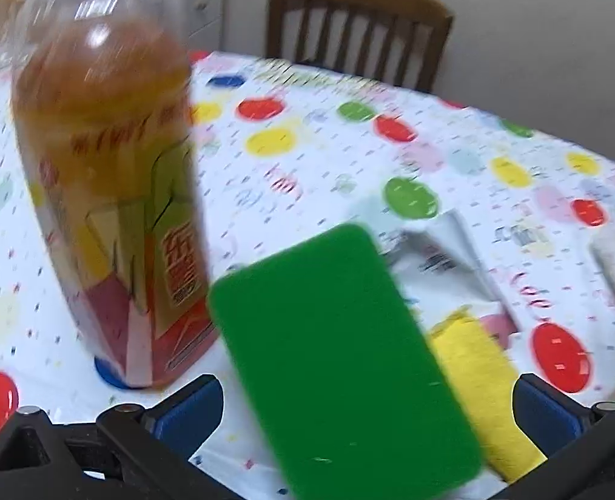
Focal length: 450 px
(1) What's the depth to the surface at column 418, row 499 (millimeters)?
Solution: I'd estimate 138 mm.
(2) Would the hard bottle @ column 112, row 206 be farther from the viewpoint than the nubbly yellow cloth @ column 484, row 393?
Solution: Nope.
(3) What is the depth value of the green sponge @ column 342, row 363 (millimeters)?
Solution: Looks like 156 mm.
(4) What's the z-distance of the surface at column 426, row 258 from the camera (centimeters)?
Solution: It's roughly 22.5 cm from the lens.
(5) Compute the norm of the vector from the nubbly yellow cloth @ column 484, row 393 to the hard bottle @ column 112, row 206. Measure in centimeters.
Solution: ~16.2 cm
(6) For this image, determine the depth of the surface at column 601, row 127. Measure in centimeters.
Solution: Close to 101.4 cm.
